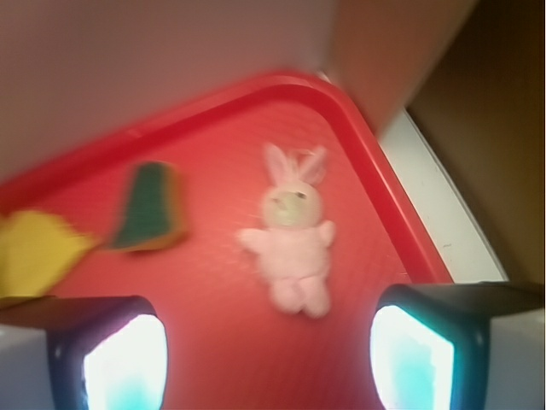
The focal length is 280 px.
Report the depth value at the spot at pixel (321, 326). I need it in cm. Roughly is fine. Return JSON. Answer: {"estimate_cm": 17}
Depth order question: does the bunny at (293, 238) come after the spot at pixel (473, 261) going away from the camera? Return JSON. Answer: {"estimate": false}
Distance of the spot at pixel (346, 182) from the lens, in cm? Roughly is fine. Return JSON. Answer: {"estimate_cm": 20}
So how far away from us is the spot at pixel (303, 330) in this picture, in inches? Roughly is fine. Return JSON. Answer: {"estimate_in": 7}
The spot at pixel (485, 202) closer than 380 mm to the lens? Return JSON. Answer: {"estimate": true}
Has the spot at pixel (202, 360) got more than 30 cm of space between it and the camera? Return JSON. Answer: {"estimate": false}
